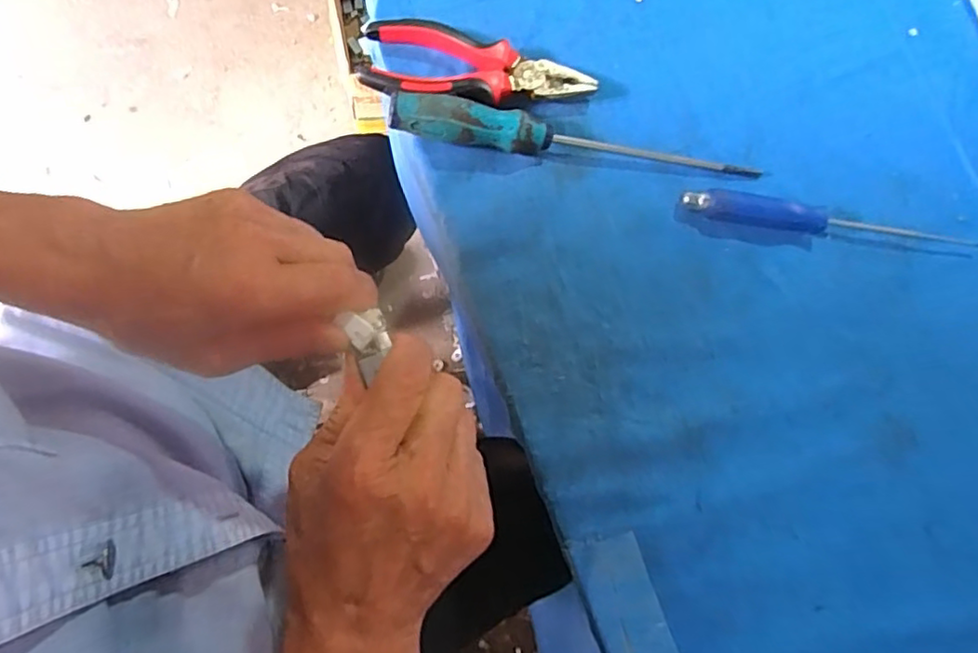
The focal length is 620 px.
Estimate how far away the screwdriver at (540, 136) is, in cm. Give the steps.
Opposite edges: (389, 102), (759, 177)
Physical size across the view: about 24.9 cm
Size in the image = sqrt((759 - 389)^2 + (177 - 102)^2) = 378 px
Distance = focal length * physical size / size in the image = 620 * 24.9 / 378 = 40.8 cm
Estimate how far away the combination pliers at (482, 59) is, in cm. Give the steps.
Opposite edges: (358, 65), (598, 89)
Physical size across the view: about 16.6 cm
Size in the image = sqrt((598 - 358)^2 + (89 - 65)^2) = 241 px
Distance = focal length * physical size / size in the image = 620 * 16.6 / 241 = 42.7 cm
